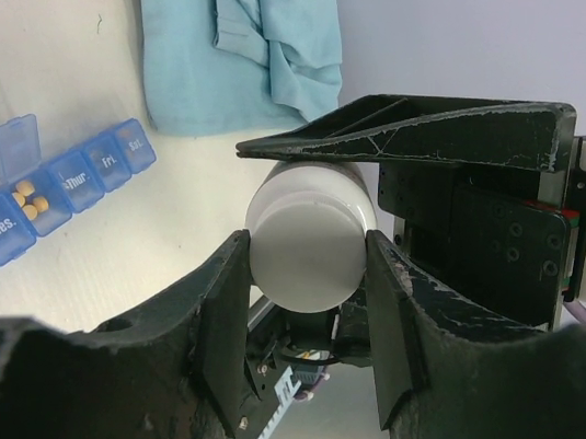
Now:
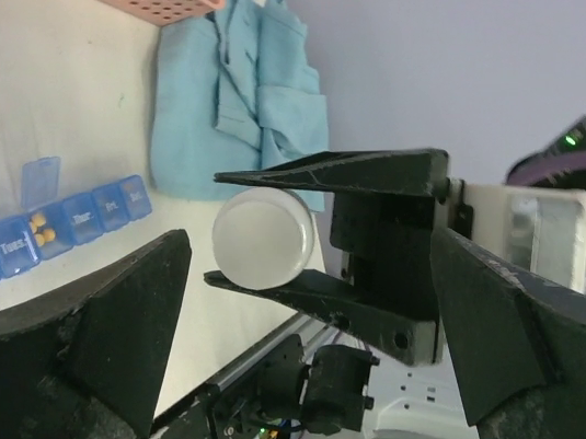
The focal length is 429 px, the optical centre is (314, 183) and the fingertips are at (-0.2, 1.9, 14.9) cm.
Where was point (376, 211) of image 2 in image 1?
[448, 173]
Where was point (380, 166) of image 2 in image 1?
[471, 129]
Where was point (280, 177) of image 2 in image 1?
[330, 148]
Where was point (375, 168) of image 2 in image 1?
[463, 131]
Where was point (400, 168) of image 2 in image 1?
[503, 132]
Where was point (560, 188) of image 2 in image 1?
out of view
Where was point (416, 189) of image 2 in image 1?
[530, 162]
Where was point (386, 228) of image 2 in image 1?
[464, 197]
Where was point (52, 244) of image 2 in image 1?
[46, 214]
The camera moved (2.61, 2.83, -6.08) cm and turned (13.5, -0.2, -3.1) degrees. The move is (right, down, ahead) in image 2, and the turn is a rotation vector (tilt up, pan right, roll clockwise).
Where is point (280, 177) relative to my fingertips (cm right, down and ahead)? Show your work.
Match in image 1: (330, 148)
Lens distortion: small
Without the rotation = (330, 148) rotated by (-13.5, 0.2, 3.1) degrees = (331, 251)
Parallax in y = 251 − 177 = 74 px
Pixels from centre = 251 − 183 = 68 px
Depth = (focal length × move down − pixels from centre × move ahead) ÷ parallax = (429 × 2.83 − 68 × (-6.08)) ÷ 74 = (1214.07 − (-413.44)) ÷ 74 = 1627.51 ÷ 74 = 22.0 cm
Right of the camera = (x − centre x) × depth ÷ focal length = (280 − 314) × 22.0 ÷ 429 = -1.7 cm
Down from the camera = (y − centre y) × depth ÷ focal length = (177 − 183) × 22.0 ÷ 429 = -0.3 cm
From the fingertips = (right, down, depth) − fingertips = (-1.7, -0.3, 22.0) − (-0.2, 1.9, 14.9) = (-1.5, -2.2, 7.1) cm
Would the fingertips close on that exact spot? no
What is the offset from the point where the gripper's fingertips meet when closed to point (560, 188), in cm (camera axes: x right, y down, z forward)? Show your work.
Match in image 1: out of view, so can't triangulate
Depth ≈ 21.8 cm
Right of the camera = (x − centre x) × depth ÷ focal length = (560 − 314) × 21.8 ÷ 429 = 12.5 cm
Down from the camera = (y − centre y) × depth ÷ focal length = (188 − 183) × 21.8 ÷ 429 = 0.3 cm
From the fingertips = (right, down, depth) − fingertips = (12.5, 0.3, 21.8) − (-0.2, 1.9, 14.9) = (12.7, -1.6, 6.9) cm
Would the fingertips close on that exact spot? no
